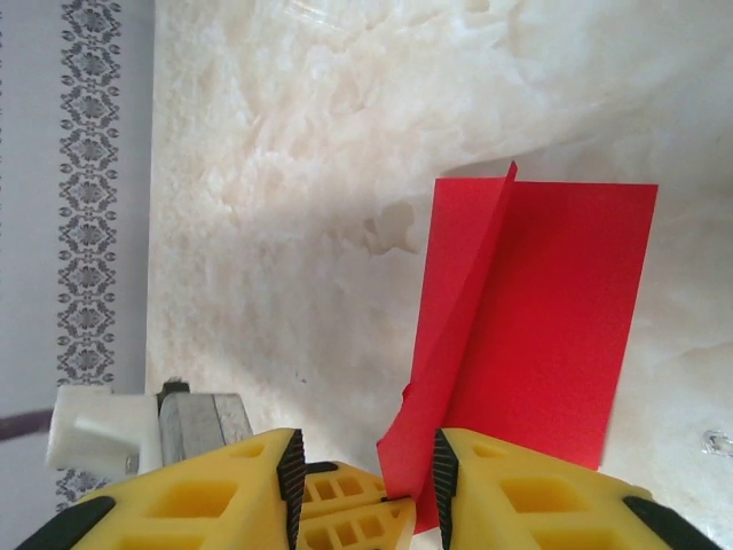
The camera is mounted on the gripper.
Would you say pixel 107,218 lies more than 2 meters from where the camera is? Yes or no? no
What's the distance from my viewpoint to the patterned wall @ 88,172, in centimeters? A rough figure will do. It's about 63 centimeters away.
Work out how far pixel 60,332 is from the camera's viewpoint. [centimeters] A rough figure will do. 62 centimeters.
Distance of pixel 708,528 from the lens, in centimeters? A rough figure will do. Roughly 13 centimeters from the viewpoint.
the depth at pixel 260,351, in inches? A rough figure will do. I'd say 14 inches.
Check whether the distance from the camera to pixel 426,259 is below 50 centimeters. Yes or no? yes
